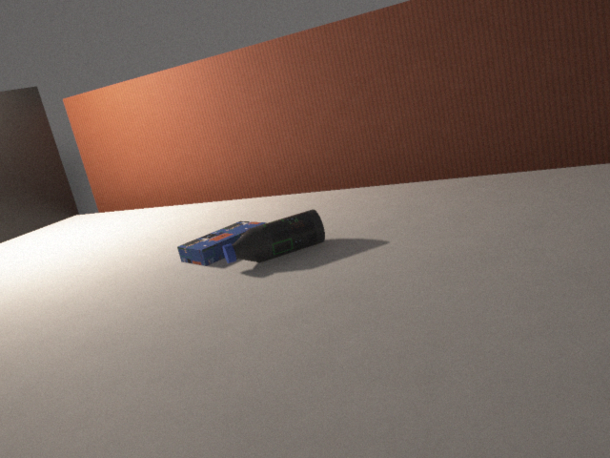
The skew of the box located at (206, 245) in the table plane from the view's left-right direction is 43 degrees.
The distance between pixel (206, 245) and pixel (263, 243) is 142 mm.
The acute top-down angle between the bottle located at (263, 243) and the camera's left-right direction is 21 degrees.
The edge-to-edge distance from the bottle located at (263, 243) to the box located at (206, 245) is 64 mm.
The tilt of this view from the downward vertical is 76 degrees.
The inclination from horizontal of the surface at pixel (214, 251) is 89 degrees.
